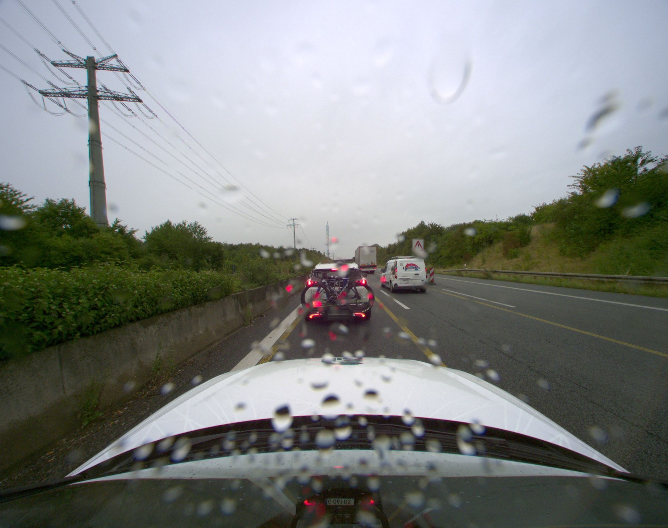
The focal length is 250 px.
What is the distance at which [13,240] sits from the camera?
1885 cm

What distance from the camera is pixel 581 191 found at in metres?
25.4

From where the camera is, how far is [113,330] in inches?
116

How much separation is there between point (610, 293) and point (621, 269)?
3.53 metres

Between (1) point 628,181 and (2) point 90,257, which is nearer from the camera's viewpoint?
(1) point 628,181

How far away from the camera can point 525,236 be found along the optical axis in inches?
1115

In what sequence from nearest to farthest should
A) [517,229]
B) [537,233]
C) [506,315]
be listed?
1. [506,315]
2. [537,233]
3. [517,229]

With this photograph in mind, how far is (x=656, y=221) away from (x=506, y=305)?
14.9 meters

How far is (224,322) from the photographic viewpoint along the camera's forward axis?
18.2 feet

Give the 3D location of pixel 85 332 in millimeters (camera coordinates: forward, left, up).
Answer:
(2537, 2565, -699)

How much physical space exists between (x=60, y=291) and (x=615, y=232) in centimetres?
2868

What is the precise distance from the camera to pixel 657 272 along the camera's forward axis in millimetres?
11514

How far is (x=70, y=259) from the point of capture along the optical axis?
2222 centimetres

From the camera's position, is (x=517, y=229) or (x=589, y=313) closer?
(x=589, y=313)

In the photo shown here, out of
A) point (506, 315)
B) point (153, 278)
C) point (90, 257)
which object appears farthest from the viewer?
point (90, 257)

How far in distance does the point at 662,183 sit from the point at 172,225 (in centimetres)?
6265

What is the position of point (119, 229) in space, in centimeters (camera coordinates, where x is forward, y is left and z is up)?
(3527, 3089, 460)

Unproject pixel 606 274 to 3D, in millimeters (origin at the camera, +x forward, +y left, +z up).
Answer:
(14000, -14978, -670)

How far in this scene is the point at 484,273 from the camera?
21.6m

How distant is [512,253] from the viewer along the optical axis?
26.4 metres

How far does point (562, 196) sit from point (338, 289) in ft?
94.0

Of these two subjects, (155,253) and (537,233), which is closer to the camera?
(537,233)

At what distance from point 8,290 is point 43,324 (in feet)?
1.28
